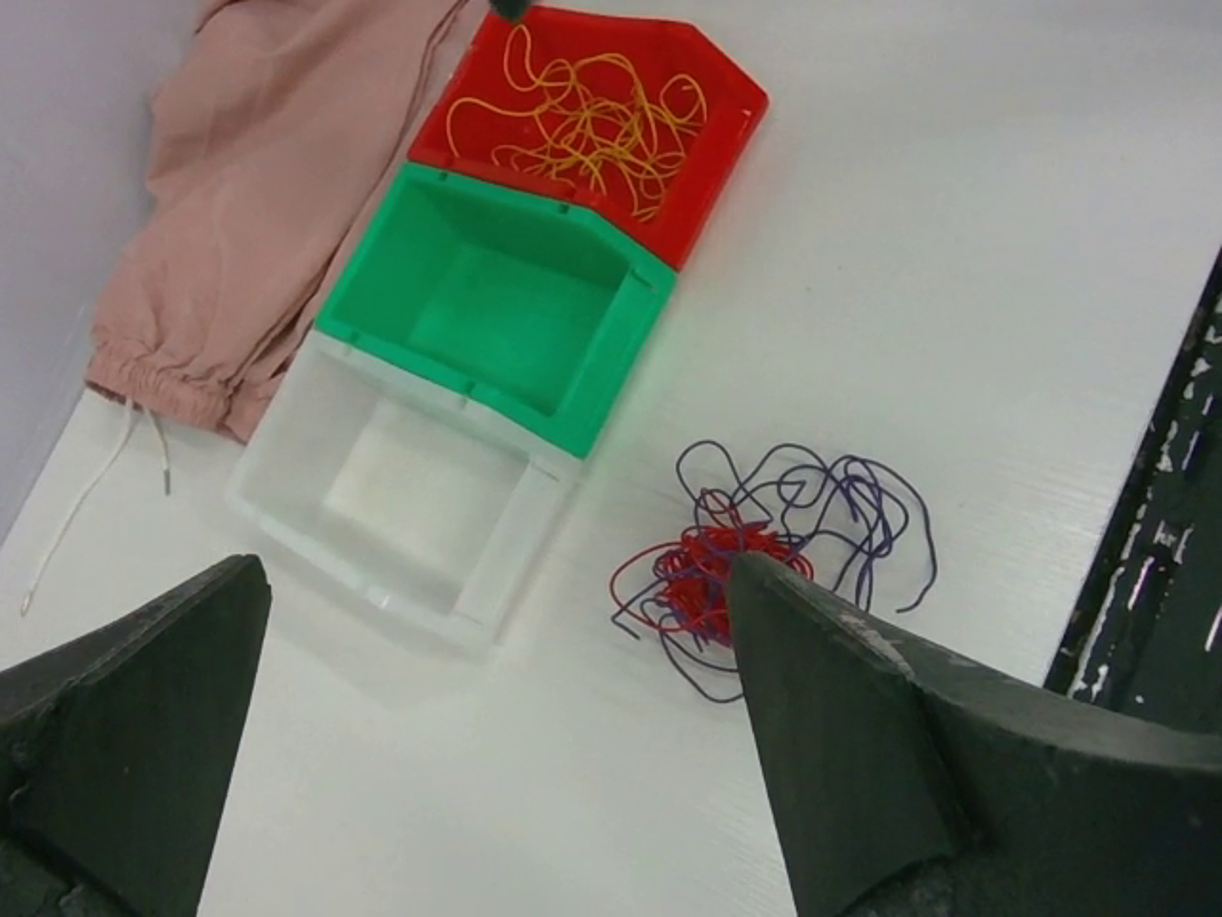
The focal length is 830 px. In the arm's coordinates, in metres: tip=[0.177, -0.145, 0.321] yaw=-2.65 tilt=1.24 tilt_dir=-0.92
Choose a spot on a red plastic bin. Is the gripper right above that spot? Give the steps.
Red plastic bin: pixel (663, 46)
Where the gripper would land: (761, 673)
Error right in the picture ≈ -0.007 m
Error up in the picture ≈ 0.347 m
Picture right, in the arm's axes = (cos(yaw), sin(yaw)) = (cos(-2.65), sin(-2.65)) = (-0.882, -0.472)
Picture up, in the arm's axes = (-sin(yaw), cos(yaw)) = (0.472, -0.882)
Move = error right × picture right + error up × picture up = -0.007 × (-0.882, -0.472) + 0.347 × (0.472, -0.882) = (0.170, -0.303) m
Target = tip + move = (0.177, -0.145) + (0.170, -0.303) = (0.347, -0.448) m
Distance to move = √(0.170² + (-0.303)²) = 0.347 m
Lined up (within 0.02 m)? 0.347 ≥ 0.02, so no
